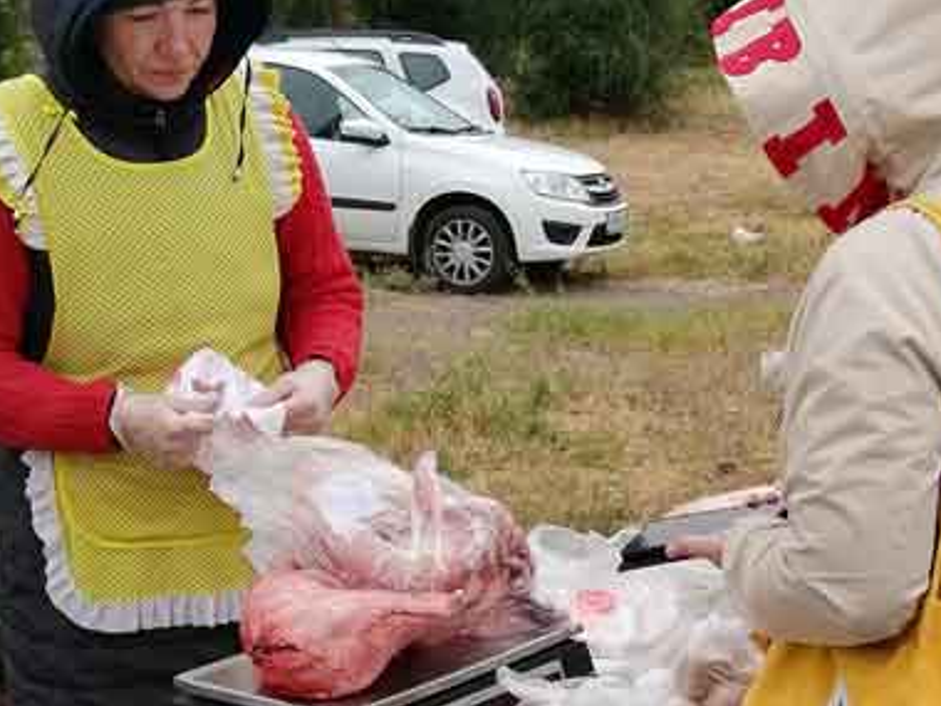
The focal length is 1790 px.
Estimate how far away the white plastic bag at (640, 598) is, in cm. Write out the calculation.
Edge pixels: (532, 595), (727, 596)
Actual size: about 30.6 cm
Size in the image = sqrt((727 - 532)^2 + (596 - 595)^2) = 195 px
Depth = focal length * actual size / size in the image = 1790 * 30.6 / 195 = 280.9 cm
